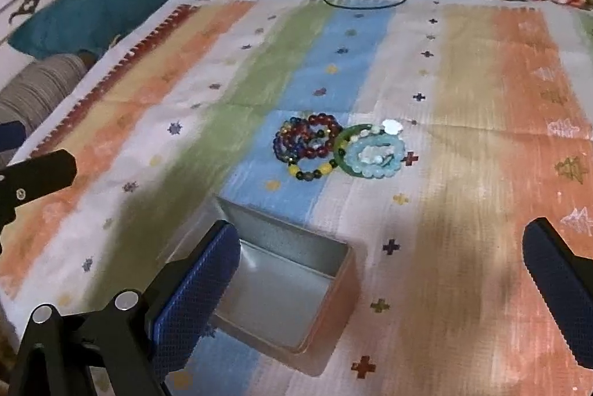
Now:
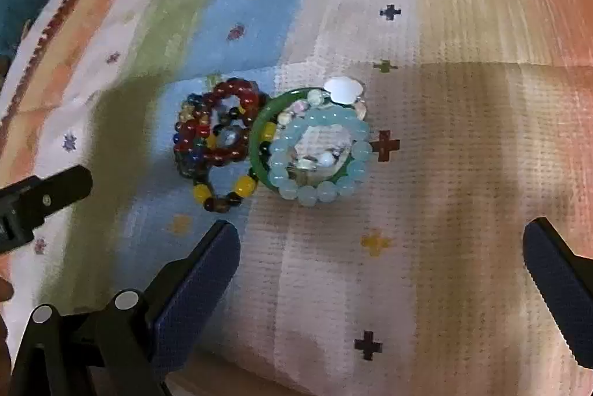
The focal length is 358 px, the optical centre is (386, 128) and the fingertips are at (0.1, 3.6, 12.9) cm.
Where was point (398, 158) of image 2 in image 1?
[416, 164]
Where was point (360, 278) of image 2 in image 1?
[390, 214]
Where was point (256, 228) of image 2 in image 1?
[331, 187]
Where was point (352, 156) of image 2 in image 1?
[393, 158]
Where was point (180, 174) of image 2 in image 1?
[278, 158]
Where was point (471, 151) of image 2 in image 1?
[454, 164]
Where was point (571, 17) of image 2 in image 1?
[522, 108]
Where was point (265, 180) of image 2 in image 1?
[340, 165]
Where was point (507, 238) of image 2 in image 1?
[470, 205]
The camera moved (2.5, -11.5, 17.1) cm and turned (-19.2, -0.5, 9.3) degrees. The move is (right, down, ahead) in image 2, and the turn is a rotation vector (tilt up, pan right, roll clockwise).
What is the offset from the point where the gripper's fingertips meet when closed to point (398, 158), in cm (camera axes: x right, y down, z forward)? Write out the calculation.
In image 1: (416, 164)
Lens distortion: small
Corrected for the turn = (416, 164) rotated by (19.2, 0.5, -9.3) degrees = (416, 37)
Shift in y = 37 - 158 = -121 px
Pixels from centre = 37 - 128 = -91 px
Depth = (focal length * move down - pixels from centre * move ahead) / shift = (358 * (-11.5) - (-91) * 17.1) / (-121) = (-4117 - (-1556.1)) / (-121) = -2560.9 / (-121) = 21.2 cm
Right of the camera = (x - centre x) * depth / focal length = (398 - 386) * 21.2 / 358 = 0.7 cm
Down from the camera = (y - centre y) * depth / focal length = (158 - 128) * 21.2 / 358 = 1.8 cm
Offset = (right, down, depth) - fingertips = (0.7, 1.8, 21.2) - (0.1, 3.6, 12.9) = (0.6, -1.8, 8.3) cm
Between the fingers? no
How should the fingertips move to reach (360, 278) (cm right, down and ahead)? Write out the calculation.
In image 1: (390, 214)
Lens distortion: small
Corrected for the turn = (390, 214) rotated by (19.2, 0.5, -9.3) degrees = (397, 91)
Shift in y = 91 - 278 = -187 px
Pixels from centre = 91 - 128 = -37 px
Depth = (focal length * move down - pixels from centre * move ahead) / shift = (358 * (-11.5) - (-37) * 17.1) / (-187) = (-4117 - (-632.7)) / (-187) = -3484.3 / (-187) = 18.6 cm
Right of the camera ≈ -1.5 cm
Down from the camera ≈ 8.4 cm
Offset = (right, down, depth) - fingertips = (-1.5, 8.4, 18.6) - (0.1, 3.6, 12.9) = (-1.6, 4.8, 5.7) cm
Between the fingers? no
